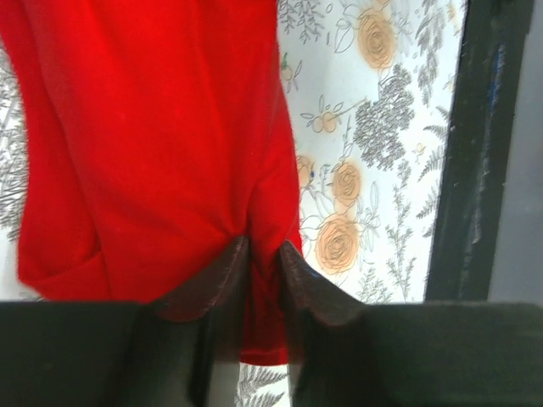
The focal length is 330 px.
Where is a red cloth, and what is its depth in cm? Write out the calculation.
Location: (153, 144)
Edges: (28, 182), (298, 182)
Size in pixels = 298 − 28 = 270 px
Real size ≈ 10.4 cm
Distance = focal length × real size ÷ size in pixels = 330 × 10.4 ÷ 270 = 12.7 cm
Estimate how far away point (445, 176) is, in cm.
29.3
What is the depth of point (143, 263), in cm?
12.6
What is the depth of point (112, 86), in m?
0.116
